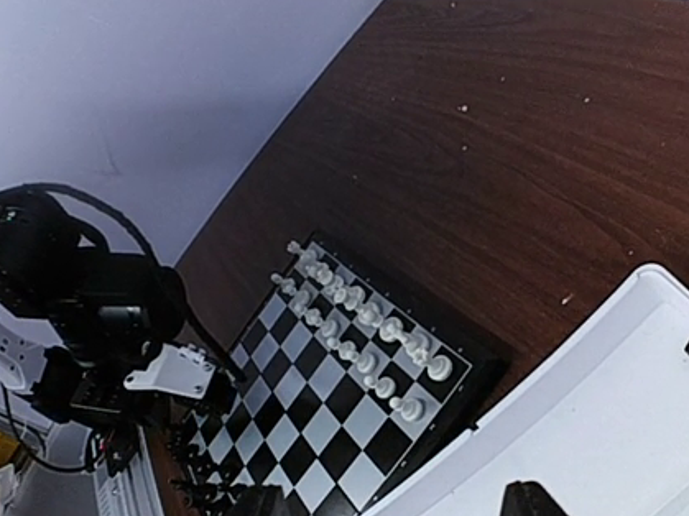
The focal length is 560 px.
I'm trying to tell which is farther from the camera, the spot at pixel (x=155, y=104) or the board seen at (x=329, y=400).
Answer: spot at pixel (x=155, y=104)
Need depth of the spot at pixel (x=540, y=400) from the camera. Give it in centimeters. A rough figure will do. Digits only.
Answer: 30
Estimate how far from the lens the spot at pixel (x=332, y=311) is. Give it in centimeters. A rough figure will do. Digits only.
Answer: 48
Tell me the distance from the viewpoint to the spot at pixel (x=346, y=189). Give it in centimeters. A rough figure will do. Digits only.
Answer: 60
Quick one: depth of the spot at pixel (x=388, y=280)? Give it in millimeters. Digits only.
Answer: 455
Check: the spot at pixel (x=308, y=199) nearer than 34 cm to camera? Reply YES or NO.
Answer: NO
